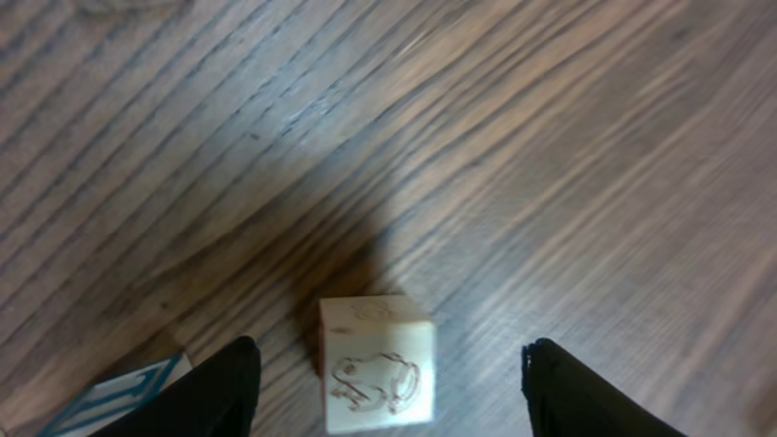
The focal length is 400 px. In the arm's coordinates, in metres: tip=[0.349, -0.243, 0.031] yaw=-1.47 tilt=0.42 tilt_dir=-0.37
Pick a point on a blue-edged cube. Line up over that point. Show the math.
Blue-edged cube: at (109, 395)
Where the gripper would land: (378, 340)
Gap right in the picture ≈ -0.073 m
Gap up in the picture ≈ -0.018 m
Picture right, in the arm's axes = (cos(yaw), sin(yaw)) = (cos(-1.47), sin(-1.47)) = (0.101, -0.995)
Picture up, in the arm's axes = (-sin(yaw), cos(yaw)) = (0.995, 0.101)
Move = gap right × picture right + gap up × picture up = -0.073 × (0.101, -0.995) + (-0.018) × (0.995, 0.101) = (-0.025, 0.071) m
Target = tip + move = (0.349, -0.243) + (-0.025, 0.071) = (0.324, -0.172) m
Length of the move = √((-0.025)² + 0.071²) = 0.075 m
Already lined up (within 0.02 m)? 0.075 ≥ 0.02, so no
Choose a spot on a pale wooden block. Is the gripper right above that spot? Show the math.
Pale wooden block: at (378, 376)
Where the gripper would land: (378, 340)
Gap right in the picture ≈ 0.000 m
Gap up in the picture ≈ -0.010 m
Picture right, in the arm's axes = (cos(yaw), sin(yaw)) = (cos(-1.47), sin(-1.47)) = (0.101, -0.995)
Picture up, in the arm's axes = (-sin(yaw), cos(yaw)) = (0.995, 0.101)
Move = gap right × picture right + gap up × picture up = 0.000 × (0.101, -0.995) + (-0.010) × (0.995, 0.101) = (-0.010, -0.001) m
Target = tip + move = (0.349, -0.243) + (-0.010, -0.001) = (0.339, -0.244) m
Length of the move = √((-0.010)² + (-0.001)²) = 0.010 m
Lined up (within 0.02 m)? 0.010 < 0.02, so yes
